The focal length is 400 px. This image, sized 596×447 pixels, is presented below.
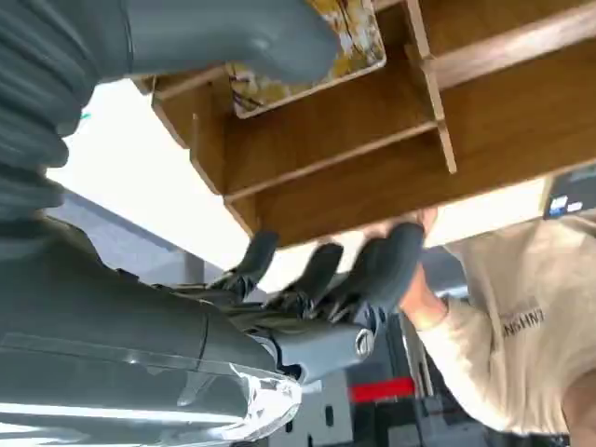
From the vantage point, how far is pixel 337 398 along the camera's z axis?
1.039 m

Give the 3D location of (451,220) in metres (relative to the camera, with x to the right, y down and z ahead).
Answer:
(0.213, -0.004, 0.545)

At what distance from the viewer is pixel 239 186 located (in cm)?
20.1

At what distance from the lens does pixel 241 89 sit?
152 millimetres

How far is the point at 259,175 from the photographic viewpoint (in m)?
0.200

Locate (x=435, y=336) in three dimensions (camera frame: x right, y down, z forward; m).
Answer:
(0.258, 0.213, 0.734)

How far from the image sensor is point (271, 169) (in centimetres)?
19.9

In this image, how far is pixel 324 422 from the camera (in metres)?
1.009

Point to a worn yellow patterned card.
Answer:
[360,38]

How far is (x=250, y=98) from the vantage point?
0.152 metres

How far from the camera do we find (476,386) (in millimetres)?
714
